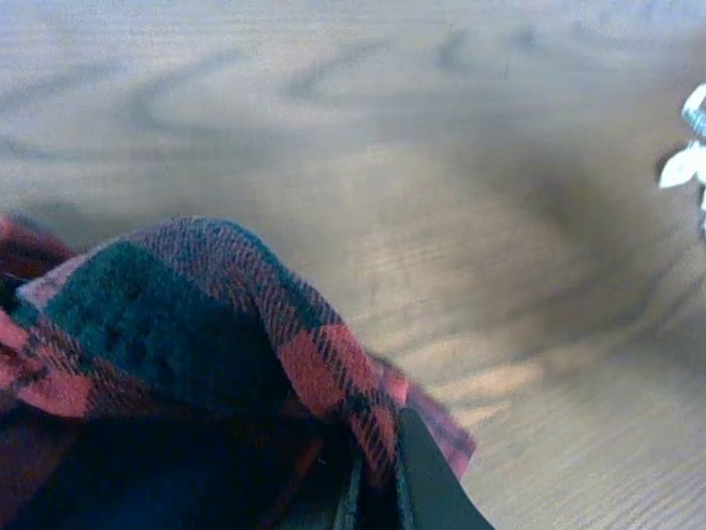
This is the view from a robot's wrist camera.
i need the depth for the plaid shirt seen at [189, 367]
~6.4 in
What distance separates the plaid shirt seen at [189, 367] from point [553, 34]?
~17.6 in
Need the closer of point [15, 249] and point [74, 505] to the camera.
point [74, 505]
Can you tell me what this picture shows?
A piece of red and dark plaid fabric lies on a wood-grain surface, with a small white object partly in view at the right edge.
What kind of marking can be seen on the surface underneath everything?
It has a wavy, streaky wood-grain pattern.
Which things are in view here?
Plaid cloth, a wood-grain surface, a white object, dark gripper tips
